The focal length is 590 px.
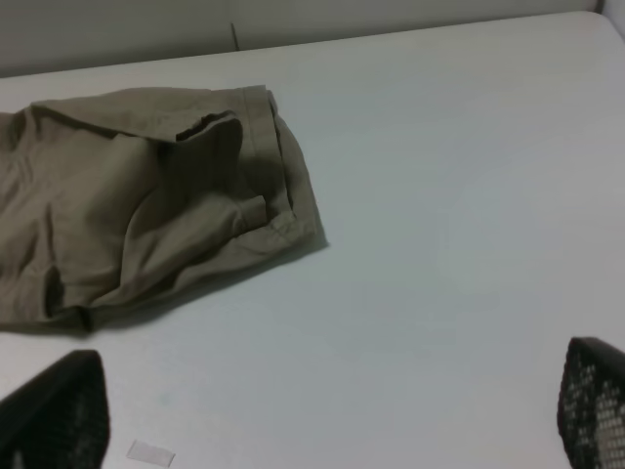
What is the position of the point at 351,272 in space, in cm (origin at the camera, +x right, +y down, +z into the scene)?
(2.9, 2.9, 46.6)

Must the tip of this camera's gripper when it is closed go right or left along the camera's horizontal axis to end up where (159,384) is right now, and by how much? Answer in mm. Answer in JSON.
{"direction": "left", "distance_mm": 110}

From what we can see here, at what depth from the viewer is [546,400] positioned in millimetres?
387

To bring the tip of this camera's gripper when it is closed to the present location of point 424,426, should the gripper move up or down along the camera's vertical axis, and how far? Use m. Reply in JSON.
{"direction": "down", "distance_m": 0.093}

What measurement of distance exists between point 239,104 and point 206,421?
1.085ft

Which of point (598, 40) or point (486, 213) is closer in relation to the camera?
point (486, 213)

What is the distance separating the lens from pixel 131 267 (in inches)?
17.27

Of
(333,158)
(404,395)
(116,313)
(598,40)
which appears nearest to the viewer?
(404,395)

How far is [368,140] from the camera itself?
0.566m

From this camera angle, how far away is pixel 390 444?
14.83 inches

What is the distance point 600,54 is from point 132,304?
52.4cm

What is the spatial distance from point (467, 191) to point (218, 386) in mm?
263

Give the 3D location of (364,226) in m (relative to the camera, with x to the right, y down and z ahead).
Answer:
(0.042, -0.007, 0.496)

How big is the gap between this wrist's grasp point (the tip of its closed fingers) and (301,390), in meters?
0.295

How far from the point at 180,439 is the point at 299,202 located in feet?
0.698

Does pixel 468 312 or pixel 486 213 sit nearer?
pixel 468 312

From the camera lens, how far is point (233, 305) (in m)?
0.455

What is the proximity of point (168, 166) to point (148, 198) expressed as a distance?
3.5 centimetres

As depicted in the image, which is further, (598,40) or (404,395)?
(598,40)

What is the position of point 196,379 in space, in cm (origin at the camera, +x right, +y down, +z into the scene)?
(-8.2, 10.1, 41.7)

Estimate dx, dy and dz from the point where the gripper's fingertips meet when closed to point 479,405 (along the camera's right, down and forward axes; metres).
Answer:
(0.104, 0.081, 0.268)

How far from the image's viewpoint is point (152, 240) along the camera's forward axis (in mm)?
466

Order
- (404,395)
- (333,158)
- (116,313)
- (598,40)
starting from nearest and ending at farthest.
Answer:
(404,395) → (116,313) → (333,158) → (598,40)

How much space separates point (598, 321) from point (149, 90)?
0.420m

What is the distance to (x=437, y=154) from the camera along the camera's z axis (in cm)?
54.5

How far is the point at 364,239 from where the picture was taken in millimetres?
487

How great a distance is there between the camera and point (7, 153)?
59.1 cm
